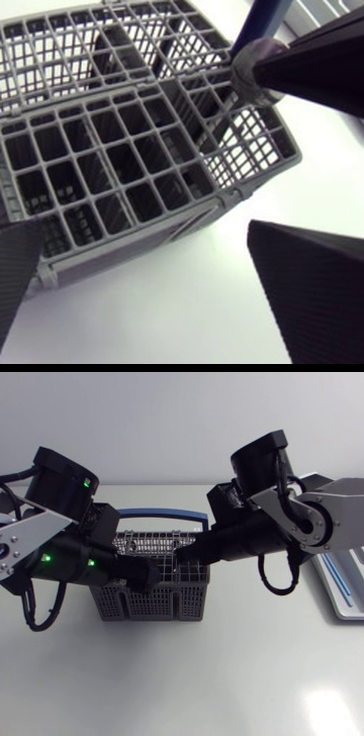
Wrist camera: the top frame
**Give me the range from the camera to the thin handle seen at (222, 123). Measure in cm.**
Approx. 18.8 cm

**Checking: how far is the spot at pixel (293, 146) from my camera right now in cm?**
Approx. 19.0 cm

**Say the depth of the spot at pixel (168, 224). Measure in cm.**
Approx. 14.8 cm

**The spot at pixel (293, 146) from the thin handle seen at (222, 123), distance in cm?**
Approx. 4.5 cm

